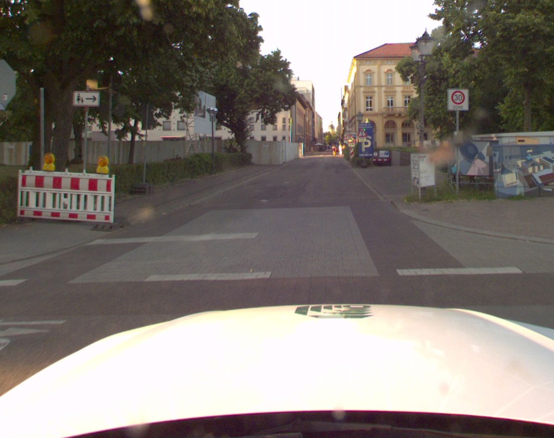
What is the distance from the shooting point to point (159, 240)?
28.5 feet

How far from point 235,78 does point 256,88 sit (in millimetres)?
1676

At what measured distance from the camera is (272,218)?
10.6m

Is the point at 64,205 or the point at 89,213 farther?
the point at 64,205

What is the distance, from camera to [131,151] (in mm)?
39457

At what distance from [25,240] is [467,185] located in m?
10.5

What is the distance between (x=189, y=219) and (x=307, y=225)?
124 inches

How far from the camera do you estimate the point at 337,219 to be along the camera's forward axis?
10.0 meters

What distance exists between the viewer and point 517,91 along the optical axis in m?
26.2

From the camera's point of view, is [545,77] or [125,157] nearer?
[545,77]

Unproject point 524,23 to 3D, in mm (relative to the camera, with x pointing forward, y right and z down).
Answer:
(18564, 11150, -8544)

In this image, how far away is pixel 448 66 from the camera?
40848mm

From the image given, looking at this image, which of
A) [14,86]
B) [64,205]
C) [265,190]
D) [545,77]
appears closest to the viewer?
[14,86]

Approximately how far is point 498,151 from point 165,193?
1096cm

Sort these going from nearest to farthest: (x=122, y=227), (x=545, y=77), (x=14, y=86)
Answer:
(x=14, y=86) < (x=122, y=227) < (x=545, y=77)

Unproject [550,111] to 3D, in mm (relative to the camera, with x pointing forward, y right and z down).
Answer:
(29736, 19189, -7233)

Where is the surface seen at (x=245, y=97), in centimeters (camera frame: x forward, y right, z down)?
(3256, -221, -862)

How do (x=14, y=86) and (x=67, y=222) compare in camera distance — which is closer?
(x=14, y=86)

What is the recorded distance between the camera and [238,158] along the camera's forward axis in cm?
3374

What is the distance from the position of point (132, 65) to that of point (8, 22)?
10.5 feet

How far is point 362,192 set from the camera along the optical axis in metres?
16.6

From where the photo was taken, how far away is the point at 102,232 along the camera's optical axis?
987cm

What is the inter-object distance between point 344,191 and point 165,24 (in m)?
8.41
